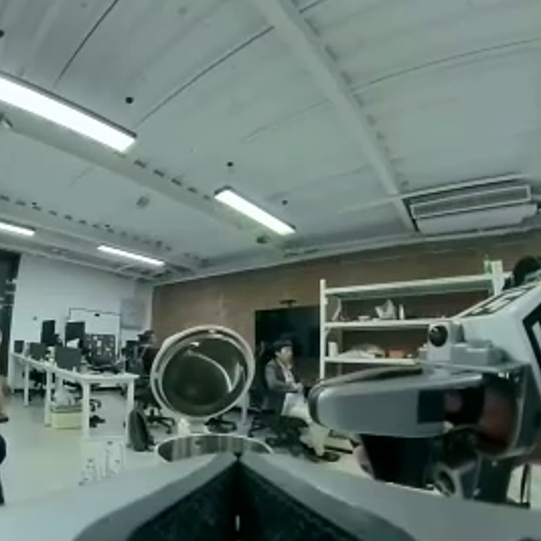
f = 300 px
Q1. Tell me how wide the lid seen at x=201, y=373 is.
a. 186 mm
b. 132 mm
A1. b

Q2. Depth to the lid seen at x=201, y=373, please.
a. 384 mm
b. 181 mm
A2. a

